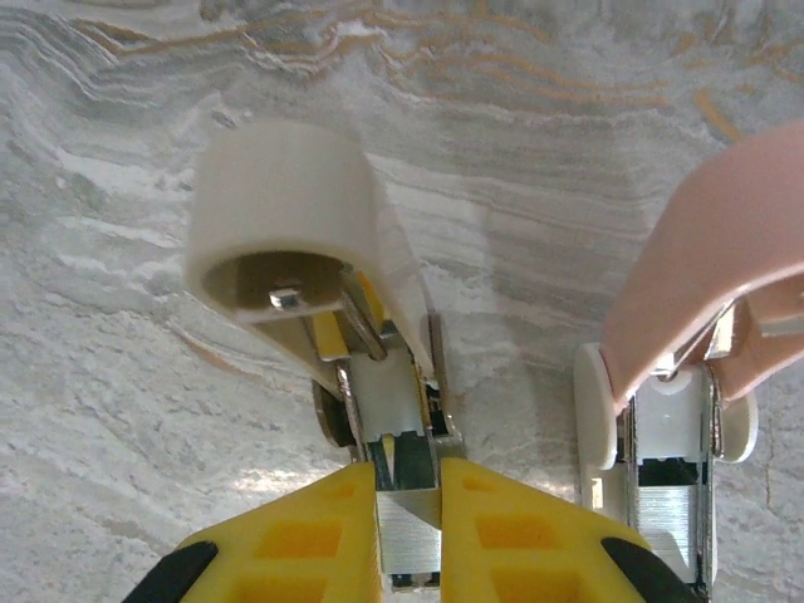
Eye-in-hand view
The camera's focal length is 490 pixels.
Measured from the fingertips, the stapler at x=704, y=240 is 66 mm away.
